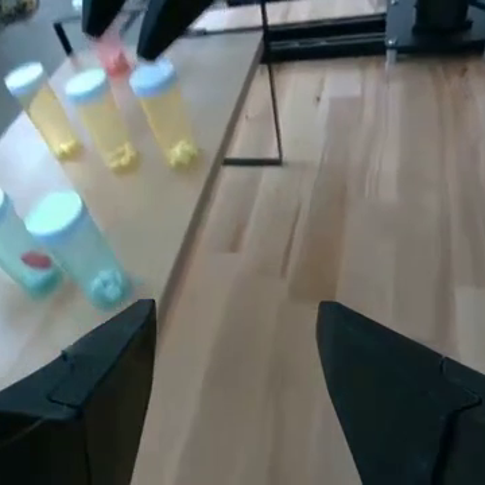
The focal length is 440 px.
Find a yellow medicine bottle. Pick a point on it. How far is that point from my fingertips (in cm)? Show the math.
Where the fingertips would meet: at (245, 322), depth ≈ 11.0 cm
Yellow medicine bottle: at (152, 78), depth ≈ 23.7 cm
Forward = object depth - fingertip depth = 23.7 - 11.0 = 12.7 cm
Right of the fingertips ≈ -3.8 cm
Down from the fingertips ≈ -11.0 cm
Distance = sqrt(forward^2 + right^2 + down^2) = sqrt(12.7^2 + (-3.8)^2 + (-11.0)^2) = 17.2 cm
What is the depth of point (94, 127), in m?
0.271
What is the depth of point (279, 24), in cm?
63.3
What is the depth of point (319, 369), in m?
0.324
